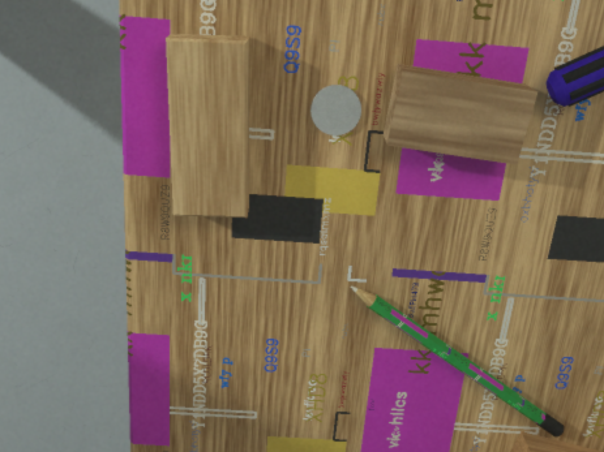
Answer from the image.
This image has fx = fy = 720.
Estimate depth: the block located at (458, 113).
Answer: 0.312 m
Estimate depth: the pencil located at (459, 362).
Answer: 0.371 m
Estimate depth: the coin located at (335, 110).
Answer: 0.328 m
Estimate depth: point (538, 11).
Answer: 0.315 m
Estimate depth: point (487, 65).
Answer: 0.323 m
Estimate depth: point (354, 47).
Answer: 0.320 m
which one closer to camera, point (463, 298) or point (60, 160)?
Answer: point (463, 298)
